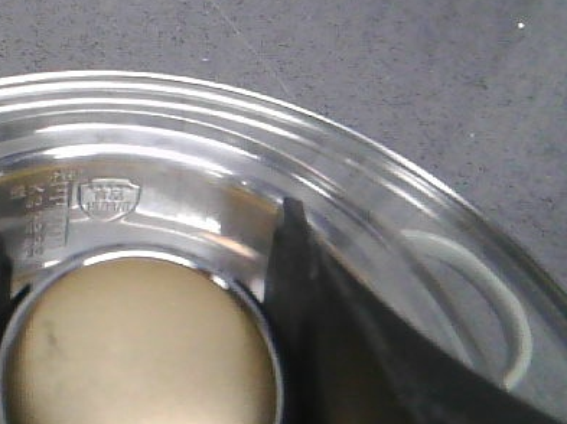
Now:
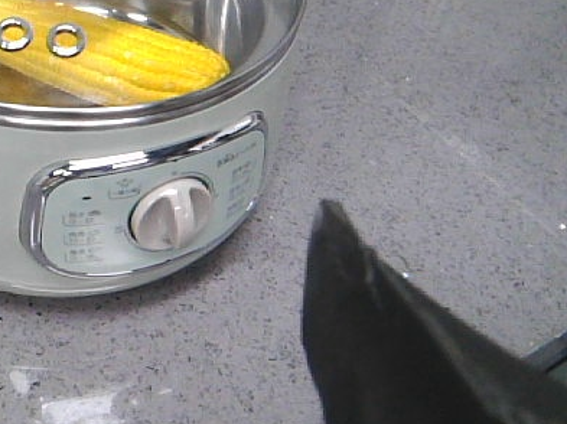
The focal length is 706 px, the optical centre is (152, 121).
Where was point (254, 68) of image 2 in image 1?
out of view
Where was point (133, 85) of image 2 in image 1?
out of view
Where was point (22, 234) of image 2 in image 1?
out of view
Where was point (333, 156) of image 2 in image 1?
out of view
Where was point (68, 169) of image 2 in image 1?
out of view
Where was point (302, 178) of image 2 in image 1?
out of view
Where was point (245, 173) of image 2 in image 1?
out of view
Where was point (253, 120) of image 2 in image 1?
out of view
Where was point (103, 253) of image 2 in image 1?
out of view
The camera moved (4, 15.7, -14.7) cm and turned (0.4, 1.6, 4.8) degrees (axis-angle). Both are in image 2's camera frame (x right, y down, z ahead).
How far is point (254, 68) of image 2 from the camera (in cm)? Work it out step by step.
Same point in image 1: out of view, so can't triangulate
Estimated depth ≈ 31.1 cm
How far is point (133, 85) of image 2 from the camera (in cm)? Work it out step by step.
Same point in image 1: out of view, so can't triangulate
Estimated depth ≈ 37.2 cm
